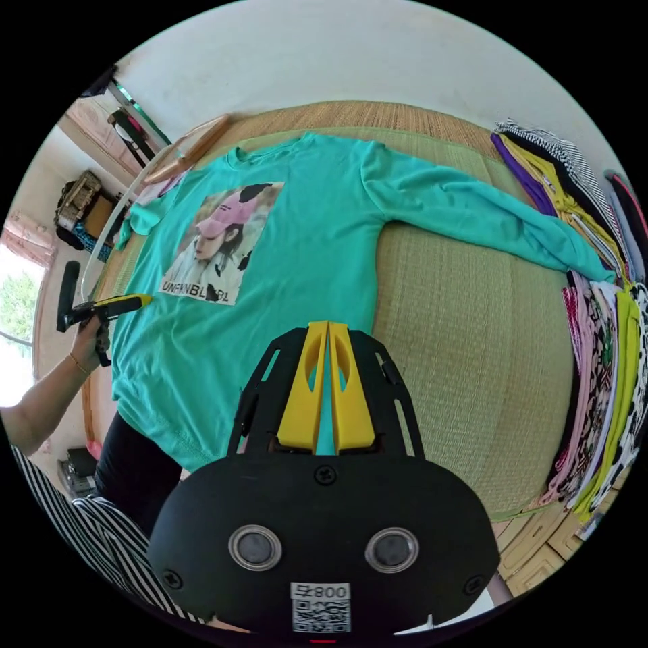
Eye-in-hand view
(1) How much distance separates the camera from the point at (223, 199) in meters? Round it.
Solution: About 0.35 meters
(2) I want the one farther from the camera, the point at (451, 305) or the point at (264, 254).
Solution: The point at (264, 254)
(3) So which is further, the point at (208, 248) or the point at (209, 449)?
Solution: The point at (208, 248)
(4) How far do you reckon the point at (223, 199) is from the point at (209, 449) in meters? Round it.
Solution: About 0.52 meters
